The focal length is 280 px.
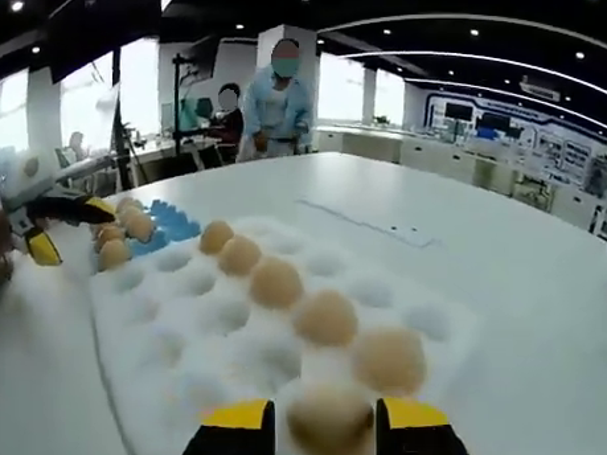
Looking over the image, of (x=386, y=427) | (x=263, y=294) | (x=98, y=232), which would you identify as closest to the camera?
(x=386, y=427)

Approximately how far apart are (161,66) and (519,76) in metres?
6.85

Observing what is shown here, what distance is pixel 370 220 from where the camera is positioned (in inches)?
17.69

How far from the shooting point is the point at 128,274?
0.24m

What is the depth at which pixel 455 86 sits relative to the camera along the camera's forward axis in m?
5.75

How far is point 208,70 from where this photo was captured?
62.33 inches

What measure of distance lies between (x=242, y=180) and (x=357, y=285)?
564mm

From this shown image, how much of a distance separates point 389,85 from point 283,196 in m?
7.00

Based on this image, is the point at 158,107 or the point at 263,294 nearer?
the point at 263,294

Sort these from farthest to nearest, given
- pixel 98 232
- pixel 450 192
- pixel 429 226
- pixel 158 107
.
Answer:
pixel 158 107 → pixel 450 192 → pixel 429 226 → pixel 98 232

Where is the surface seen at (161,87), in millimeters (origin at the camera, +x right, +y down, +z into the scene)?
(-2342, -2389, 3776)

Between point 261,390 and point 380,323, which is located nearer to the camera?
point 261,390

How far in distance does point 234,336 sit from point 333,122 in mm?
6112

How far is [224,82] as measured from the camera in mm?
4447

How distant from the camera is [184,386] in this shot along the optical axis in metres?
0.13

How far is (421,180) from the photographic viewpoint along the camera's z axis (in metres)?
0.80

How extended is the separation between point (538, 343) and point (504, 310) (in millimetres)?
56

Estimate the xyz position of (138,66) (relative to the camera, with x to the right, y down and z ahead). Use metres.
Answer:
(-2.663, -2.694, 3.354)

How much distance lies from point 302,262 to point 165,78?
493.2cm

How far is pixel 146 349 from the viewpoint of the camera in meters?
0.15

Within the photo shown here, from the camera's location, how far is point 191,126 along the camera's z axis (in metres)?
1.82

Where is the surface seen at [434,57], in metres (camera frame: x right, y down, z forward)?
(2.717, -3.899, 4.829)

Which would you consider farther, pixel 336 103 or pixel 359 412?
pixel 336 103
